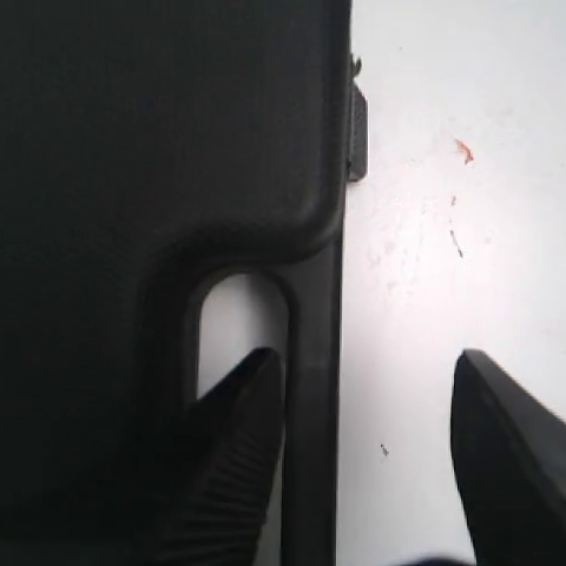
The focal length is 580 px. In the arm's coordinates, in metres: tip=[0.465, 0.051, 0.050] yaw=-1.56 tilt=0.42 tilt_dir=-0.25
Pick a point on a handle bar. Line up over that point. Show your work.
Handle bar: at (313, 390)
Going straight down, the gripper lands at: (351, 395)
Offset right in the picture ≈ -0.010 m
Offset up in the picture ≈ 0.002 m
Picture right, in the arm's axes = (cos(yaw), sin(yaw)) = (cos(-1.56), sin(-1.56)) = (0.011, -1.000)
Picture up, in the arm's axes = (-sin(yaw), cos(yaw)) = (1.000, 0.011)
Move = offset right × picture right + offset up × picture up = -0.010 × (0.011, -1.000) + 0.002 × (1.000, 0.011) = (0.002, 0.010) m
Target = tip + move = (0.465, 0.051) + (0.002, 0.010) = (0.467, 0.061) m
Distance to move = √(0.002² + 0.010²) = 0.010 m
Already lined up (within 0.02 m)? 0.010 < 0.02, so yes
